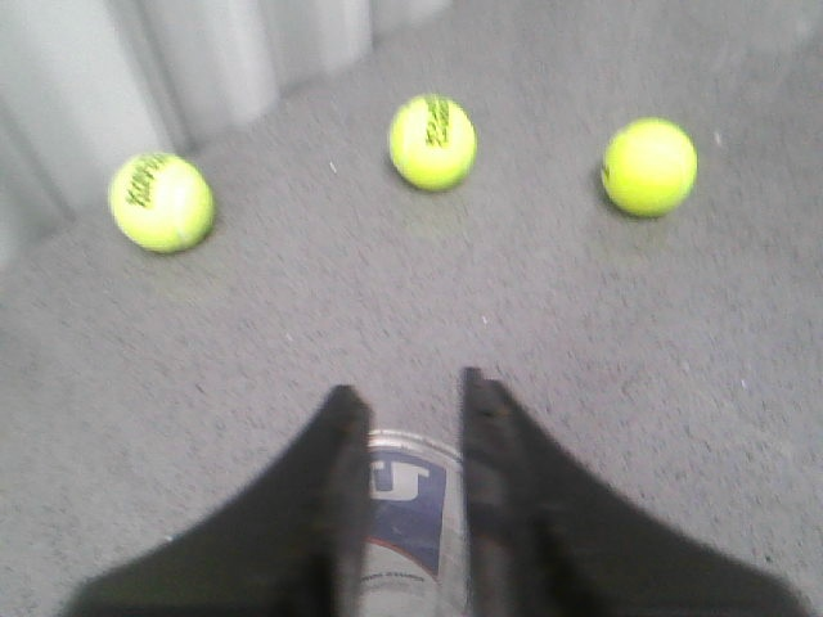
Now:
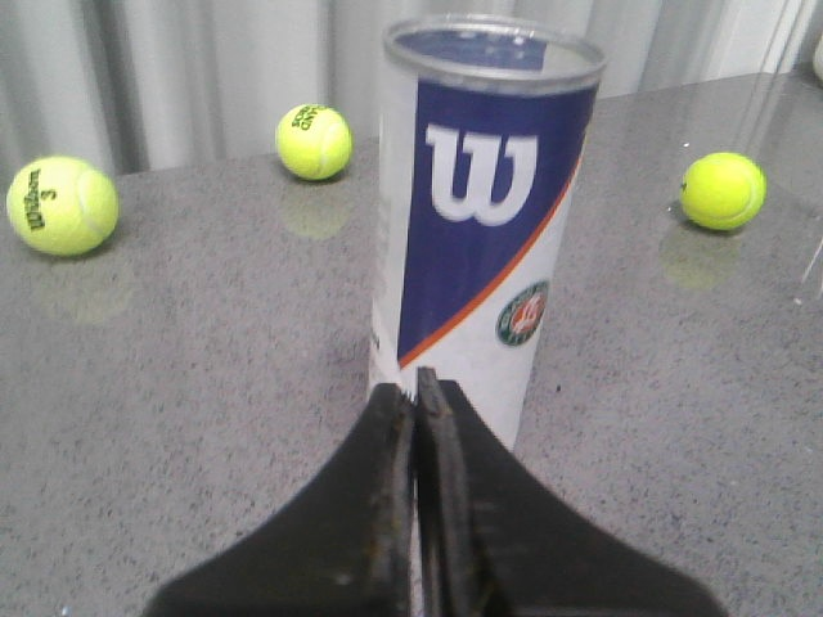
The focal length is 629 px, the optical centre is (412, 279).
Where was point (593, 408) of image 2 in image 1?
hidden
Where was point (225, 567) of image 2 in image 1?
on the gripper
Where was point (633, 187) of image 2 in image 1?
[550, 153]
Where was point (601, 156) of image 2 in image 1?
[510, 103]
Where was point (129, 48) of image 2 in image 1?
out of view
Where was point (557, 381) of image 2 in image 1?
hidden
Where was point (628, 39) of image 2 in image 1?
out of view
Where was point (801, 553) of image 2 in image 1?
out of view
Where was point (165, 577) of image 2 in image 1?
out of view
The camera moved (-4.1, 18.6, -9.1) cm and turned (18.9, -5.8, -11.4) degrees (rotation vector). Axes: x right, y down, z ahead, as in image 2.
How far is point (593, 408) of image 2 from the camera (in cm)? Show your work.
In image 1: hidden, so can't triangulate
Depth ≈ 35.7 cm
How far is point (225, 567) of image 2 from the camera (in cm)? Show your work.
In image 1: it moves with the camera, so can't triangulate
Depth ≈ 6.2 cm
